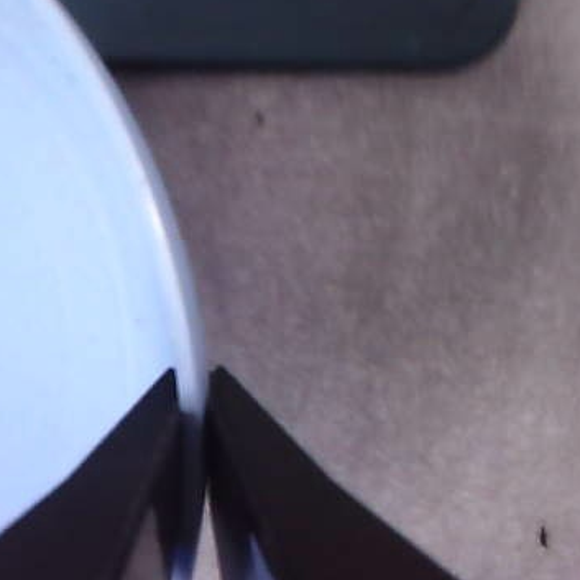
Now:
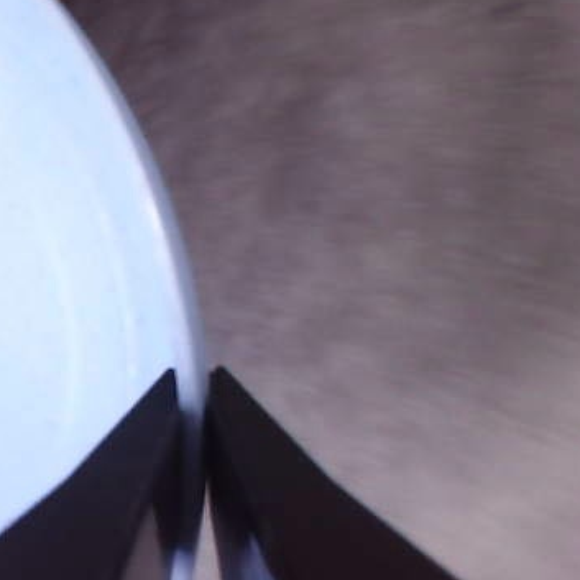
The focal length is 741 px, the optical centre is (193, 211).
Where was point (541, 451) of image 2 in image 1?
hidden
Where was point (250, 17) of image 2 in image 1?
hidden
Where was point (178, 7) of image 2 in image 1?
out of view
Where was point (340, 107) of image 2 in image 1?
hidden
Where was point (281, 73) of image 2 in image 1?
hidden
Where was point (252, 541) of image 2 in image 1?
on the gripper
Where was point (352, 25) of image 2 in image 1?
hidden
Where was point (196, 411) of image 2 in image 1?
on the gripper
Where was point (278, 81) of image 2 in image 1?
hidden
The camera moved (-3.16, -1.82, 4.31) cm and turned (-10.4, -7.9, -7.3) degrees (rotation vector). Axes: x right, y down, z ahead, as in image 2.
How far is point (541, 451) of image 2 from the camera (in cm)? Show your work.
Match in image 1: hidden, so can't triangulate
Depth by eye ≈ 20.9 cm
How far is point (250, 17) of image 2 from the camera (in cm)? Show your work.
Match in image 1: hidden, so can't triangulate
Depth by eye ≈ 27.8 cm
